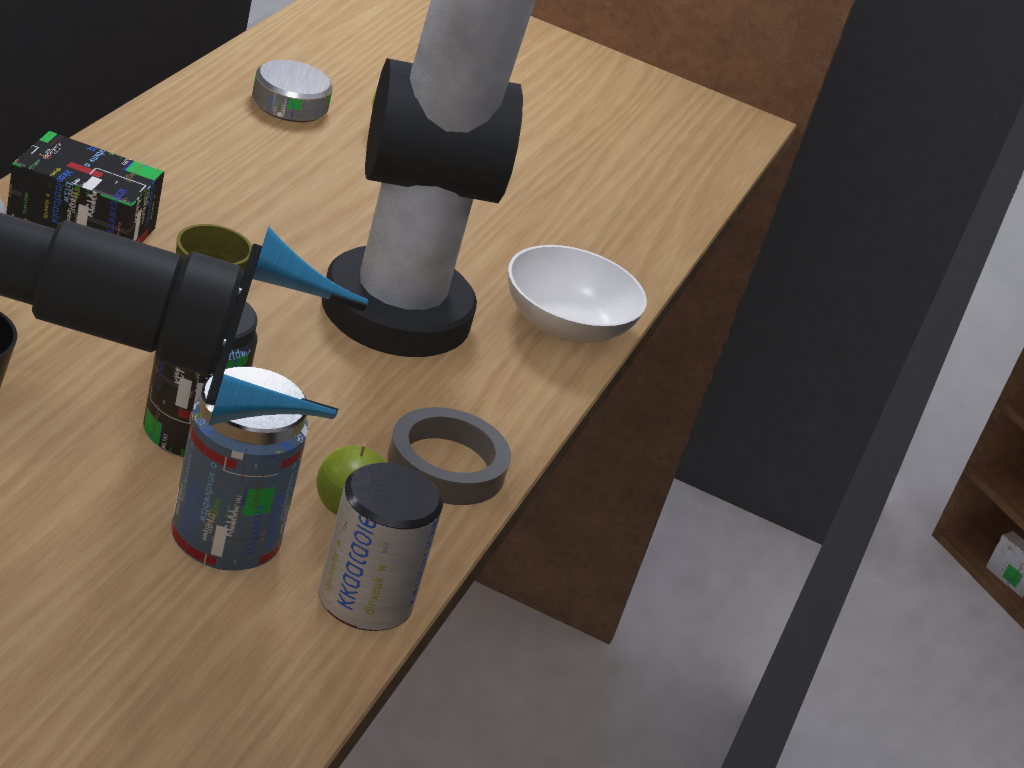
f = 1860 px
The spot at pixel (407,452) lies at roughly 5 ft from the camera.
Of the bowl at (574,293) and the jar at (238,480), the lower depth value goes to the jar.
How much farther the spot at pixel (488,698) is than the spot at pixel (688,197) from the camera: 2 ft.
As the crow flies, the jar at (238,480) to the bowl at (574,293) is 2 ft.
The estimated depth of the box at (84,188) from the camera is 6 ft.
The spot at pixel (286,295) is at a depth of 6 ft.
Checking the spot at pixel (305,275) against the spot at pixel (451,204), the one with less depth is the spot at pixel (305,275).
The camera is separated from the spot at pixel (453,155) by 5 ft.
